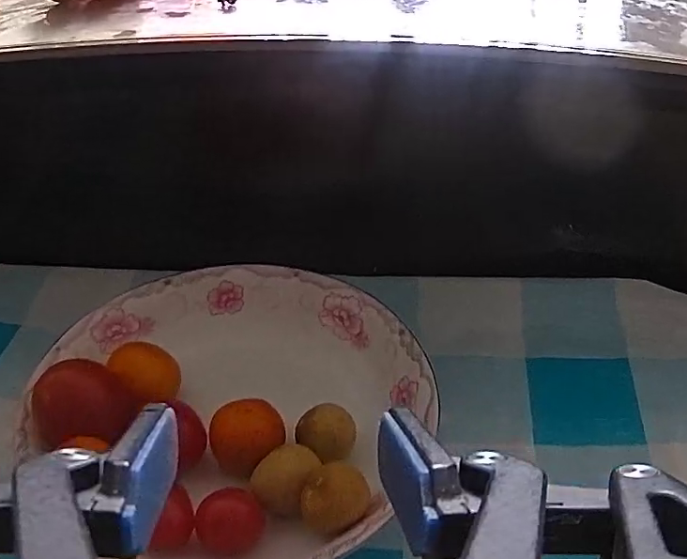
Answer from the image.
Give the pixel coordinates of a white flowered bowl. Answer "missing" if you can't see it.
(394, 351)

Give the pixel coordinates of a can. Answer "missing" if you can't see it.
missing

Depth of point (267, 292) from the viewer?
35.7cm

